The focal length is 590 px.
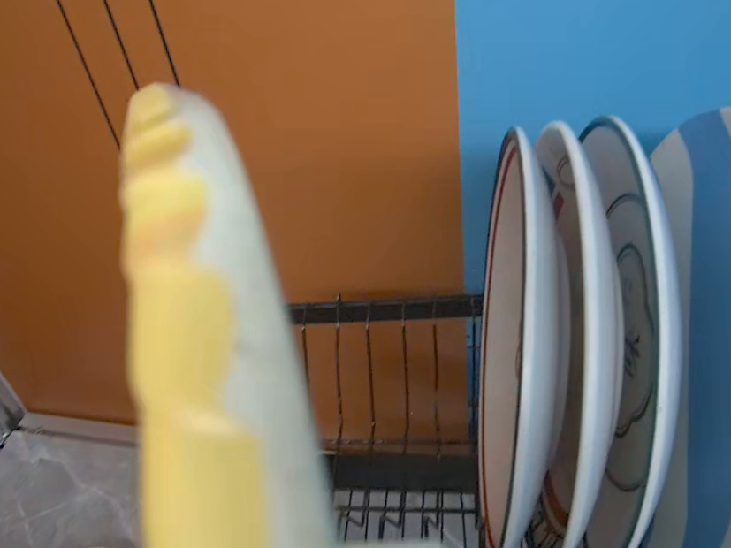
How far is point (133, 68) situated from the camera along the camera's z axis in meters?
0.46

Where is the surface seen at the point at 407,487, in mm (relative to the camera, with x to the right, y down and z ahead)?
(39, 191, 548)

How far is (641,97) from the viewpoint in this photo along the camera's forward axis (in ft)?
1.26

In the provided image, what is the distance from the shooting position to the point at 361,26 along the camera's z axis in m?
0.40

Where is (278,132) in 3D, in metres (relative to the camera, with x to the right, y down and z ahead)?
(-0.065, -0.094, 0.457)

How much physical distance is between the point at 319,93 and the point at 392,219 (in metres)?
0.10

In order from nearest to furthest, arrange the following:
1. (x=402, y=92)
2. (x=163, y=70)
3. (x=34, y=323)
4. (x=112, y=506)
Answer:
(x=402, y=92)
(x=163, y=70)
(x=112, y=506)
(x=34, y=323)

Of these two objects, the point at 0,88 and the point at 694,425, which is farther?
the point at 0,88

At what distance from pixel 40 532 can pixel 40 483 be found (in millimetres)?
67

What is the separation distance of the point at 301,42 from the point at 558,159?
22.5cm

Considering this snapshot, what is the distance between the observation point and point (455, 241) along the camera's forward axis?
0.47 m

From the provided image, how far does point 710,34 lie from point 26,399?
81.4 centimetres

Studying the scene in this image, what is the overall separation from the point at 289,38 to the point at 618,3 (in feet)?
0.66

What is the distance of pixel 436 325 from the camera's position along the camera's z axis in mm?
523

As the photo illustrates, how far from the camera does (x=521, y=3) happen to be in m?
0.37

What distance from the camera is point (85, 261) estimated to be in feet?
1.93

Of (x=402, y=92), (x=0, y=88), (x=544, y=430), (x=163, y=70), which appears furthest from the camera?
(x=0, y=88)

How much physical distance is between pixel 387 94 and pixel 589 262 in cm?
24.5

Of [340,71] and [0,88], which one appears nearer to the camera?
[340,71]

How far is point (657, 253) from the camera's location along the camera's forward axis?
205 millimetres

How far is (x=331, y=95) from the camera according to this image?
43.2cm

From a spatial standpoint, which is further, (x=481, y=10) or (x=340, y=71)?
(x=340, y=71)

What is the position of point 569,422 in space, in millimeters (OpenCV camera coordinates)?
(74, 51, 214)
